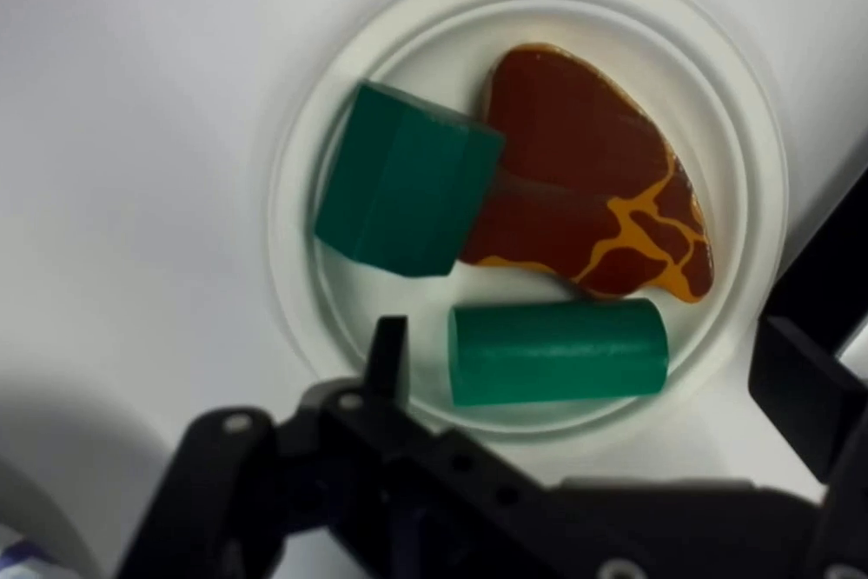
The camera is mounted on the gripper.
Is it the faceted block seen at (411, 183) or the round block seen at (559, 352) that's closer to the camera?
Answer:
Between the faceted block seen at (411, 183) and the round block seen at (559, 352), the one that comes first in depth is the faceted block.
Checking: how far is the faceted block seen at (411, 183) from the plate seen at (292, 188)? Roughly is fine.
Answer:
Straight-line distance, the faceted block seen at (411, 183) to the plate seen at (292, 188): 41 millimetres.
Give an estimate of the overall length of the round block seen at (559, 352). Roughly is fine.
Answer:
Along its longest axis, the round block seen at (559, 352) measures 66 millimetres.
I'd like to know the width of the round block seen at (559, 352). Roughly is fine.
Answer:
In reality, the round block seen at (559, 352) is 30 millimetres wide.
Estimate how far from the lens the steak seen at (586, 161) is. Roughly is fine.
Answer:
The steak seen at (586, 161) sits 187 millimetres from the camera.
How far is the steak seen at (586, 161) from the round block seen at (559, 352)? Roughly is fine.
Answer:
distance from the steak seen at (586, 161) to the round block seen at (559, 352) is roughly 57 millimetres
